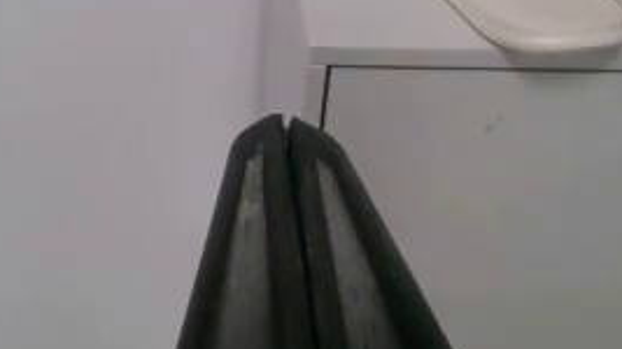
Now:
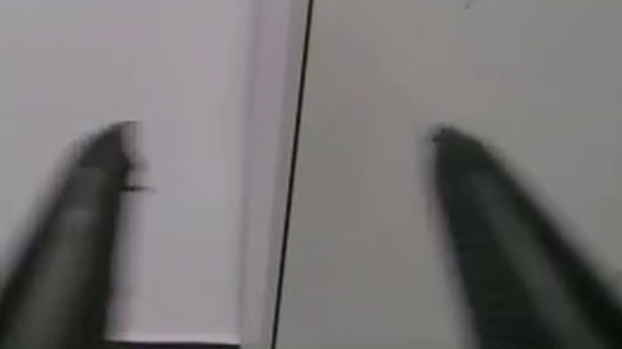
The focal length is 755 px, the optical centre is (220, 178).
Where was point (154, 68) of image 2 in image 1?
[156, 139]
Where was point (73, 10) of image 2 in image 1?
[71, 82]
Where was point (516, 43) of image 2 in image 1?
[540, 166]
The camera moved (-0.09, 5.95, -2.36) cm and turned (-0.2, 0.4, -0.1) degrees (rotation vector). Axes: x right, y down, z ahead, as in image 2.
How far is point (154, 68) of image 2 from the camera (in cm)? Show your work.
In image 1: (156, 139)
Lens distortion: small
Corrected for the turn = (156, 139) rotated by (0.2, -0.4, 0.1) degrees = (151, 136)
Parallax in y = 136 - 68 = 68 px
Pixels from centre = 136 - 178 = -42 px
Depth = (focal length * move down - pixels from centre * move ahead) / parallax = (755 * 5.95 - (-42) * (-2.36)) / 68 = (4492.25 - 99.12) / 68 = 4393.13 / 68 = 64.6 cm
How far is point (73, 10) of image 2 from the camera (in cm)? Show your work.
In image 1: (71, 82)
Lens distortion: small
Corrected for the turn = (71, 82) rotated by (0.2, -0.4, 0.1) degrees = (66, 79)
Parallax in y = 79 - 10 = 69 px
Pixels from centre = 79 - 178 = -99 px
Depth = (focal length * move down - pixels from centre * move ahead) / parallax = (755 * 5.95 - (-99) * (-2.36)) / 69 = (4492.25 - 233.64) / 69 = 4258.61 / 69 = 61.7 cm
